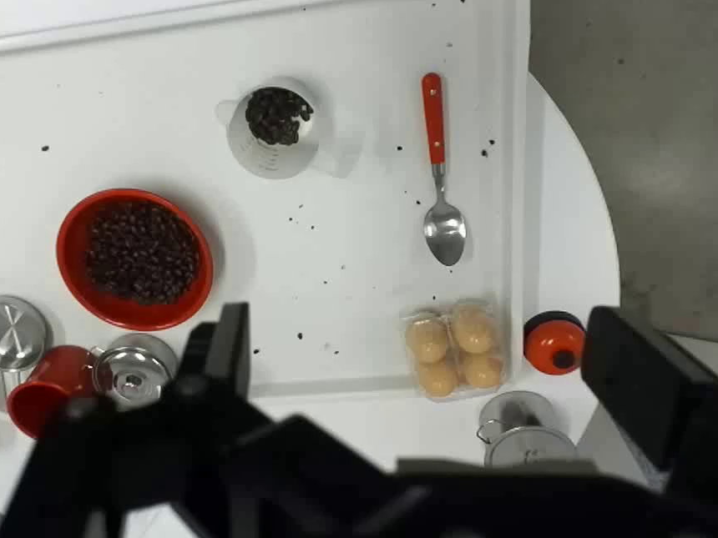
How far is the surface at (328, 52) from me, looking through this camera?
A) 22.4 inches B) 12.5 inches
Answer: A
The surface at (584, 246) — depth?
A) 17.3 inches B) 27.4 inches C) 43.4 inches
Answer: B
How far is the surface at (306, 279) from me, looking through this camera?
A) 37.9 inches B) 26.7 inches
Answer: B
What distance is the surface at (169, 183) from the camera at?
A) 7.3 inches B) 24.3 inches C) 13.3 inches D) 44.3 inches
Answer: B
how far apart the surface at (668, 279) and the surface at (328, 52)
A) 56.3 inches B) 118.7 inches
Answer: A
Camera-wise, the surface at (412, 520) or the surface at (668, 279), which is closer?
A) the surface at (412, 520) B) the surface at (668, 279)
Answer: A
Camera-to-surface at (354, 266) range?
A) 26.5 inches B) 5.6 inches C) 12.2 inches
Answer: A
